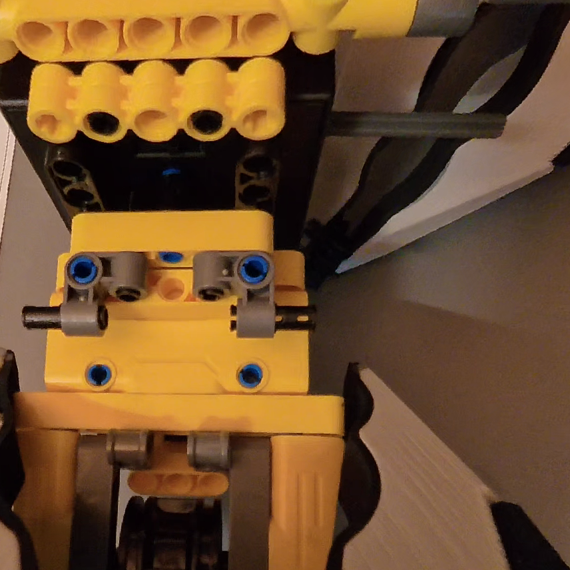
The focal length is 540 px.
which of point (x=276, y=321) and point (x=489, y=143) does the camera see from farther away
point (x=489, y=143)
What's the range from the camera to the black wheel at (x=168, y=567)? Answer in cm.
around 9.2 centimetres
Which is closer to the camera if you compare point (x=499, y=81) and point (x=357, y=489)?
point (x=357, y=489)
